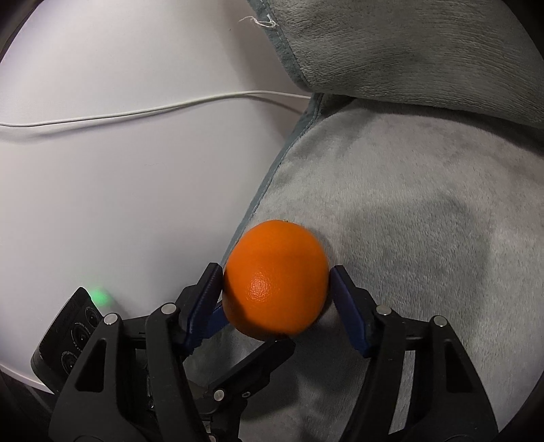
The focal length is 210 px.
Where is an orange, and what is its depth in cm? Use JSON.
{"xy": [277, 282], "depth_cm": 9.7}
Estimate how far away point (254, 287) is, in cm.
9.8
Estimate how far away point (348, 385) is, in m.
0.088
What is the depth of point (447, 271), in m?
0.079
